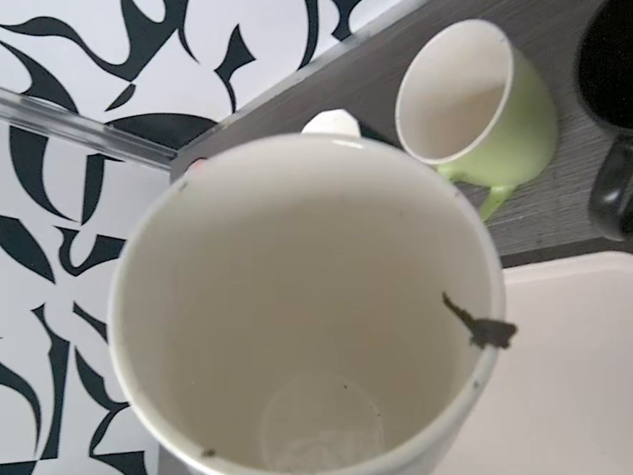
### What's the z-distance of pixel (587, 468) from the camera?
304 millimeters

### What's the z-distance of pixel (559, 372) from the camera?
329 millimeters

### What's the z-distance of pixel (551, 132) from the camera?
346 millimeters

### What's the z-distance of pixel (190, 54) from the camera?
638 millimeters

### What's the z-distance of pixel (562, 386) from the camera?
326 millimeters

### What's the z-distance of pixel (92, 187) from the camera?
808 millimeters

